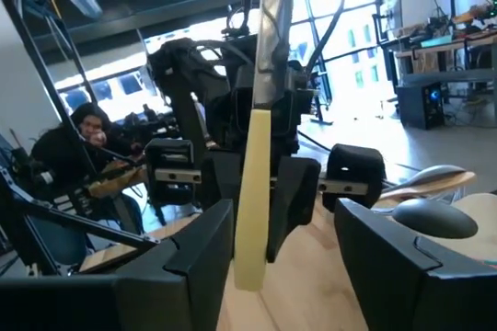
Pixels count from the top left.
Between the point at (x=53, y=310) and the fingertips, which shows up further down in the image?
the point at (x=53, y=310)
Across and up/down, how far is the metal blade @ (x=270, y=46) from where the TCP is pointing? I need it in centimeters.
1 cm left / 6 cm up
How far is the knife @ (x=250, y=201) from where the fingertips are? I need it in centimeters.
4 cm
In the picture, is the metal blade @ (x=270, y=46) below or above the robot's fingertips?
above
